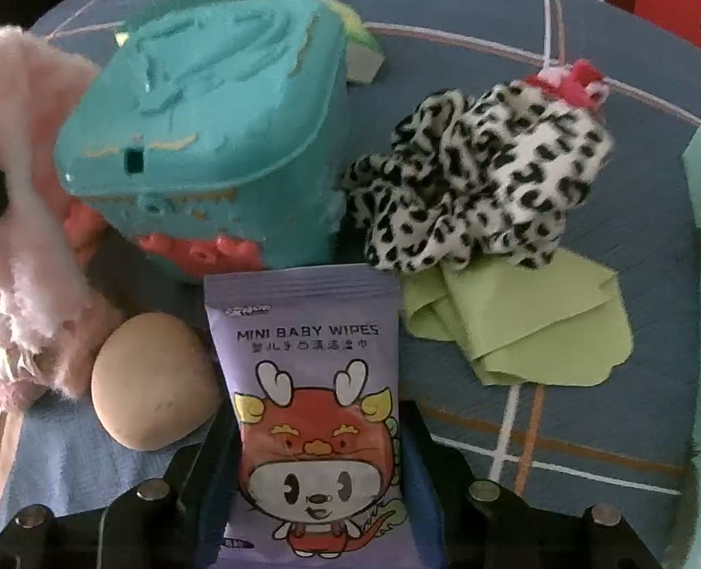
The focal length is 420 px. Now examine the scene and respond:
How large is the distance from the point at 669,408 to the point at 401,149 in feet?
0.46

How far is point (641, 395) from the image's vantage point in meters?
0.13

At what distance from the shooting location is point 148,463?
12.9cm

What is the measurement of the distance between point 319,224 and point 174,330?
0.06m

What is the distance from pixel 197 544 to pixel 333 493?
0.137 ft

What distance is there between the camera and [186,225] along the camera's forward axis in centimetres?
10.6

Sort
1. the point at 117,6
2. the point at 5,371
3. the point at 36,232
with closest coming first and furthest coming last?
the point at 36,232 < the point at 5,371 < the point at 117,6

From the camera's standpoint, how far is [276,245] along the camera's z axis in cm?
11.8

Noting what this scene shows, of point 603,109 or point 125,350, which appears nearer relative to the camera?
point 125,350

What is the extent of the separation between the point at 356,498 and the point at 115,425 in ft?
0.29

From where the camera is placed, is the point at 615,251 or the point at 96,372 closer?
the point at 96,372

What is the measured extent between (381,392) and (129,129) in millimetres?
89

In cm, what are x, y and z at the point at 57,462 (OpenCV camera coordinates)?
(-11.8, 7.3, 13.1)

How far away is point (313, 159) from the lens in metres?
0.10

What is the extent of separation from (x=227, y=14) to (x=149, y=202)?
62 millimetres

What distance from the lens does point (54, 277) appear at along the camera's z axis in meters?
0.11

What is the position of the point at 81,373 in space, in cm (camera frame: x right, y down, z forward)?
(-10.0, 3.3, 13.3)

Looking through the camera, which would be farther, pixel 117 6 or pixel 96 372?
pixel 117 6

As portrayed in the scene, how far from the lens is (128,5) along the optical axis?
0.29 meters

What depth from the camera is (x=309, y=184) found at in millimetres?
104

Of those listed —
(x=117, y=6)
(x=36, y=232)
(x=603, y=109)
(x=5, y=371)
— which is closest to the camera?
(x=36, y=232)

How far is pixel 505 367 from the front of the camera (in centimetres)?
12.7

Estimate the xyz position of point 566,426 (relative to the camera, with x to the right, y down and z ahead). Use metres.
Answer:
(0.075, 0.047, 0.125)
